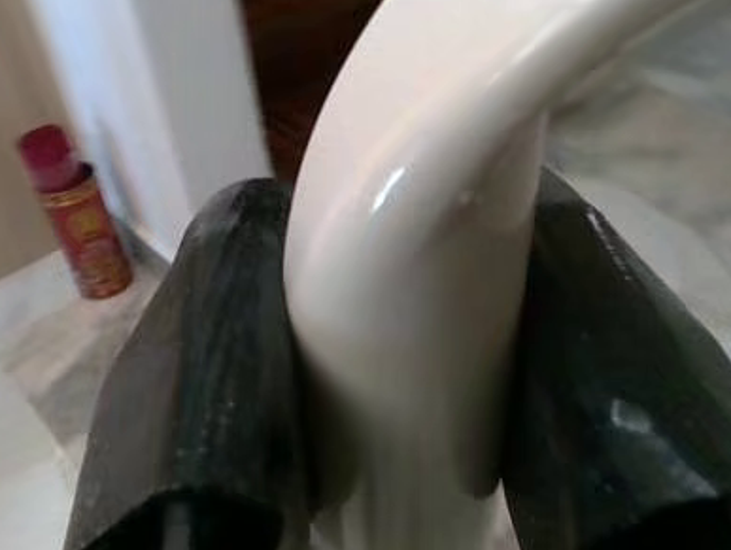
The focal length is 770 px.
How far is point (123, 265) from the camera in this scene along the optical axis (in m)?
1.301

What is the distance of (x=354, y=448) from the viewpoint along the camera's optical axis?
0.070 m

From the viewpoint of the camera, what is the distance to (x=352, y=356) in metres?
0.064

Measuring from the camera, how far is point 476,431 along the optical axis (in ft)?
0.234

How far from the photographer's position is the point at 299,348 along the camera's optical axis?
67mm

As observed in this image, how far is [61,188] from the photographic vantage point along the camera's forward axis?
1.164m

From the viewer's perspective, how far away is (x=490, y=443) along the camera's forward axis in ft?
0.242

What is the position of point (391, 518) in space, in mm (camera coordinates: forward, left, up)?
(77, -2, -24)

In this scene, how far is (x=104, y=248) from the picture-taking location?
1.250 m

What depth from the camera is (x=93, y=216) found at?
3.963ft
